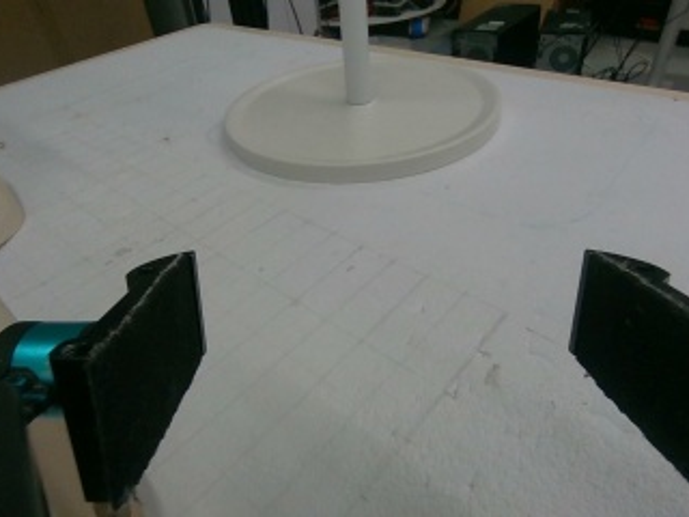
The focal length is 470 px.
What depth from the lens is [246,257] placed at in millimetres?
239

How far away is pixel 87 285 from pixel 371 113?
0.217 m

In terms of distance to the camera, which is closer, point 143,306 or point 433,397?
point 143,306

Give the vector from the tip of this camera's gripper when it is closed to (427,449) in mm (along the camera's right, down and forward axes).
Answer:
(20, 56, 40)

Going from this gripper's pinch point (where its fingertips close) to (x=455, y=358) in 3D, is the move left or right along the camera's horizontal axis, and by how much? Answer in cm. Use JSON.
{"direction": "right", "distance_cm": 3.5}

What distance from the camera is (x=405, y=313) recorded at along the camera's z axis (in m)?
0.199

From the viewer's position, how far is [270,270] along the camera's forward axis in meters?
0.230

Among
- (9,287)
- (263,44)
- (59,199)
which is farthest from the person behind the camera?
(263,44)

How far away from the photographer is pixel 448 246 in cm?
23.1

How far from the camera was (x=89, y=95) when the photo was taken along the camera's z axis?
0.470m

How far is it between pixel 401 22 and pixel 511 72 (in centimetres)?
260.9

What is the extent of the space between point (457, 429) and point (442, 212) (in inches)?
5.04

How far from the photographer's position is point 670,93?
13.44 inches

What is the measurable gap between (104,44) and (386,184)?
71.70 inches

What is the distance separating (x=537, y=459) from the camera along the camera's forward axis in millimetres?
146

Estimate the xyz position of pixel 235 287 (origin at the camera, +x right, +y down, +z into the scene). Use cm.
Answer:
(-5.2, 1.4, 22.2)

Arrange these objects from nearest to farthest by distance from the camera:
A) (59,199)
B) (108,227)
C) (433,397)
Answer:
(433,397) < (108,227) < (59,199)

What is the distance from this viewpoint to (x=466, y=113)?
1.058ft

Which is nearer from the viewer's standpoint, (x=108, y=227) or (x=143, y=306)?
(x=143, y=306)

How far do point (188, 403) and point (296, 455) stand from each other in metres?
0.048

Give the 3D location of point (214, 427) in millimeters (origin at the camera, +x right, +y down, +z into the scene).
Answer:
(-46, 60, 165)

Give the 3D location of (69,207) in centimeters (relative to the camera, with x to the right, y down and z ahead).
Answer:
(-17.6, -3.2, 29.6)

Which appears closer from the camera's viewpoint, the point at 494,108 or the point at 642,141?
the point at 642,141

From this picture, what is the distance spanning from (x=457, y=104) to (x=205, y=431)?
0.274 meters

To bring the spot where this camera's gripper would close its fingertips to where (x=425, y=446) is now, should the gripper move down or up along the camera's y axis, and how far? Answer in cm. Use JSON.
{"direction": "down", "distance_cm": 5.5}

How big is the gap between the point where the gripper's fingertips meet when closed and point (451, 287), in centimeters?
10.4

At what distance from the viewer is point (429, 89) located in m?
0.361
